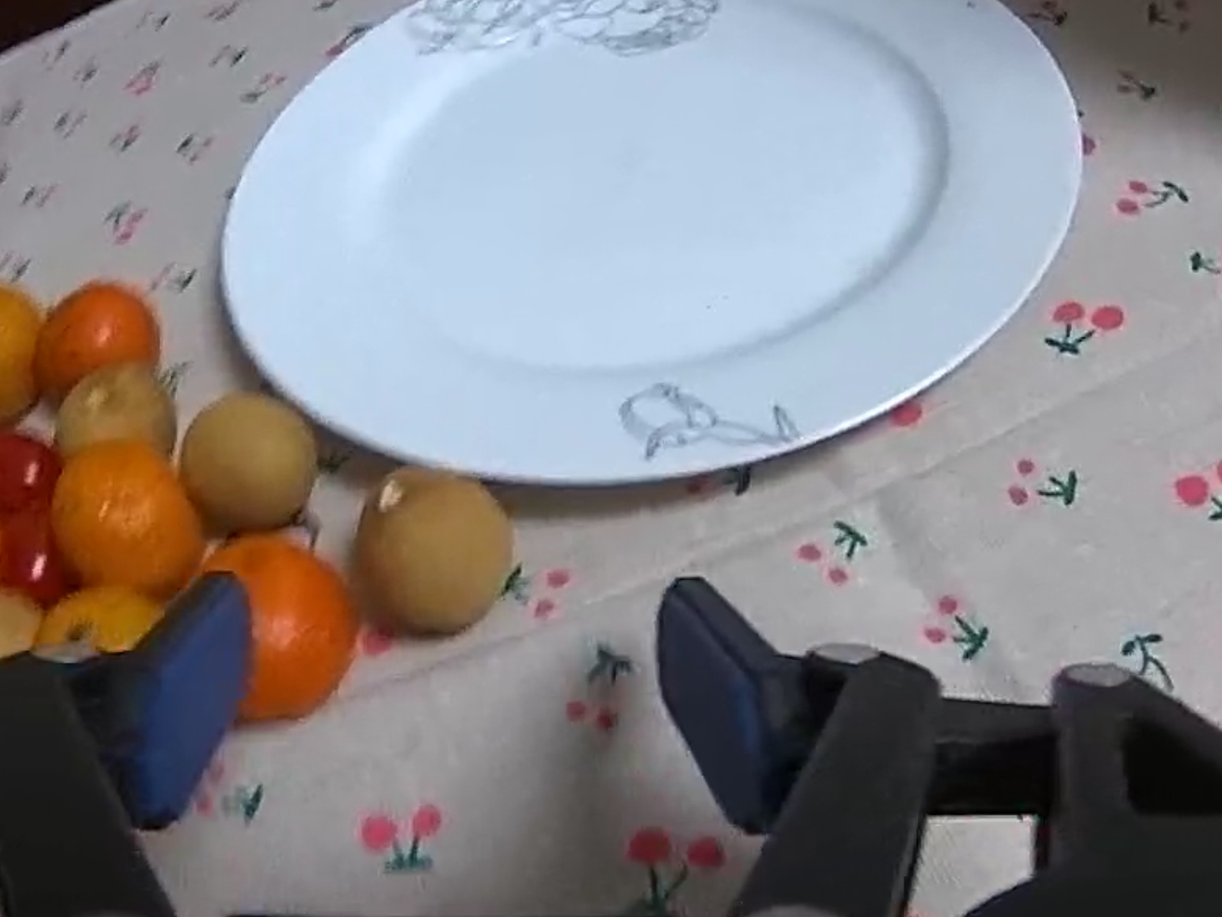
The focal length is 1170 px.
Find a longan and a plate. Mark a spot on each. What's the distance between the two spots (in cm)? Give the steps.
Longan: pixel (434, 549), depth ≈ 19.6 cm
Plate: pixel (654, 195), depth ≈ 27.3 cm
Difference in the image plane ≈ 8.6 cm
Depth difference = 27.3 − 19.6 = 7.7 cm
Total distance = √(difference in the image plane² + depth difference²) = √(8.6² + 7.7²) = 11.5 cm
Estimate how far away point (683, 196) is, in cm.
26.8
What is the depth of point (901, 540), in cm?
19.1
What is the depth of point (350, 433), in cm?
22.9
